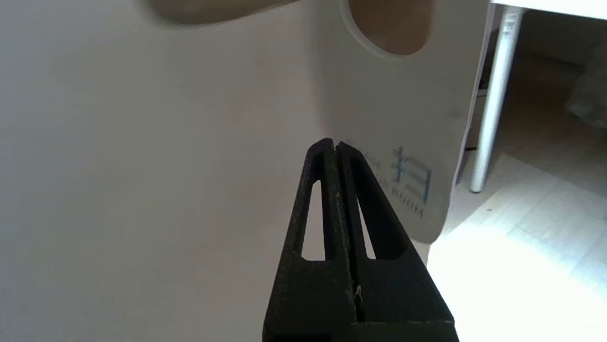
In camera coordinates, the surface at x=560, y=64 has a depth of 189.6 cm.
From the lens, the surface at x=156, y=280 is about 27.4 cm away.
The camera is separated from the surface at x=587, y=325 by 96.1 cm.
